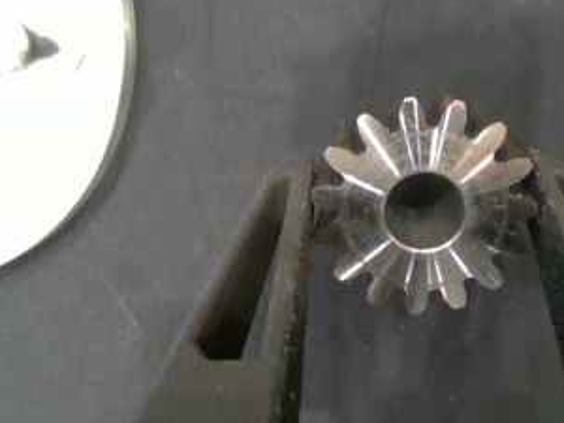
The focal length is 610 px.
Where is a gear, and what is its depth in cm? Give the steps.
Pixel: (423, 203)
Endpoints: (411, 98), (436, 288)
Apparent size = √((436 − 411)² + (288 − 98)²) = 192 px
Physical size ≈ 3.7 cm
Depth = focal length × physical size ÷ apparent size = 610 × 3.7 ÷ 192 = 11.8 cm
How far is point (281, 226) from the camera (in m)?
0.10
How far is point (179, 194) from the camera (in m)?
0.16
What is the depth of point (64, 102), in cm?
15.2
